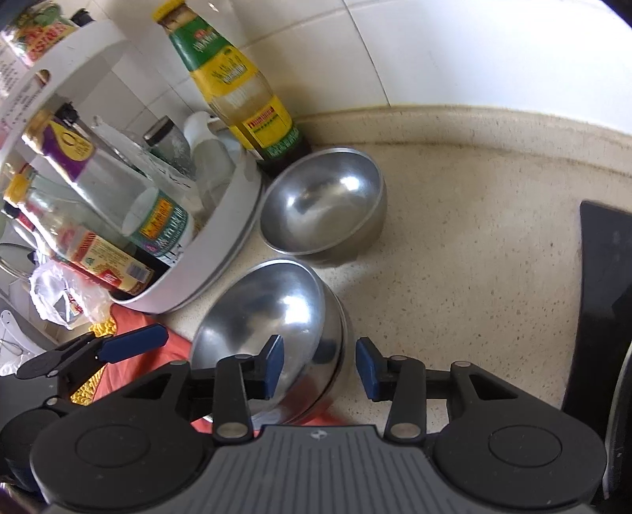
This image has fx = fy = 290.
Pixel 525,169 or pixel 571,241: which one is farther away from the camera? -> pixel 525,169
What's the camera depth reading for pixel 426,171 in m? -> 0.267
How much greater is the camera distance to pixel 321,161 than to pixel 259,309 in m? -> 0.060
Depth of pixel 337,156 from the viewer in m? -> 0.245
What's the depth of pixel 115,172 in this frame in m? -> 0.206
